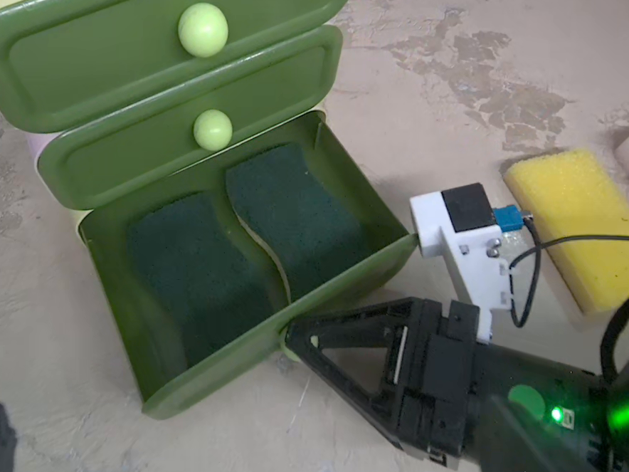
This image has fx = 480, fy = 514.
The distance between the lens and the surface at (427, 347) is 25.4 centimeters.
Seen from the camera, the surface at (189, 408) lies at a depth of 32.4 centimeters.
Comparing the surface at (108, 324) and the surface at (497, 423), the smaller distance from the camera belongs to the surface at (497, 423).
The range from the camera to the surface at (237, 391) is 33.3 centimeters.
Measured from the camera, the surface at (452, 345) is 25.2 centimeters away.
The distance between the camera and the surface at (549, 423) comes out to 23.9 centimeters.
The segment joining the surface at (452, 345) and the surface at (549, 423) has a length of 4.7 centimeters.
